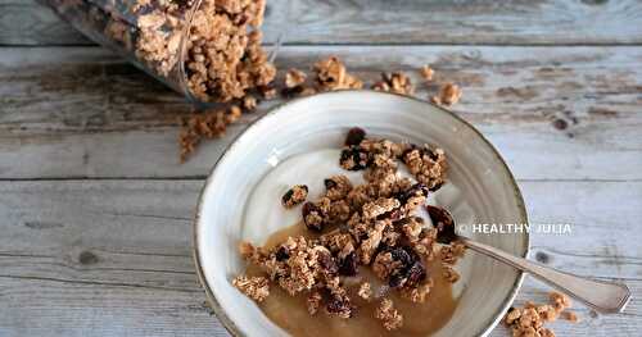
**camera to the metal spoon located at [550, 276] distance pls
Roughly is fine.**
Depth: 504 millimeters.

